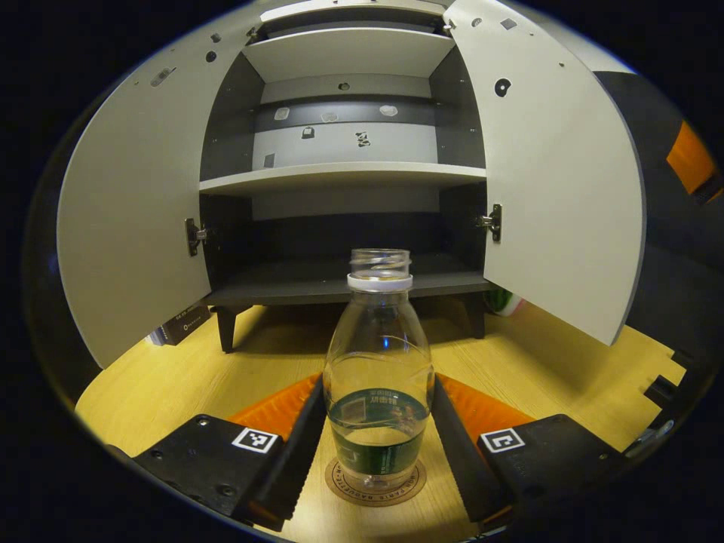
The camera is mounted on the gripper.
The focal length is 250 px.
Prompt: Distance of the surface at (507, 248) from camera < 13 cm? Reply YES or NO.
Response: NO

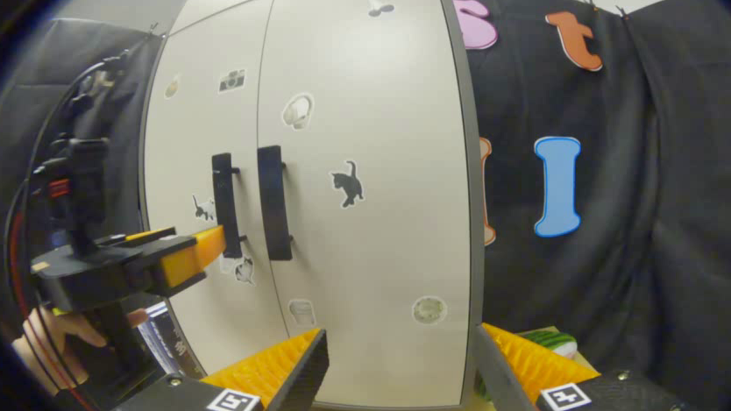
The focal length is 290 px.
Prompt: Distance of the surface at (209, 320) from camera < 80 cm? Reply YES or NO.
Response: YES

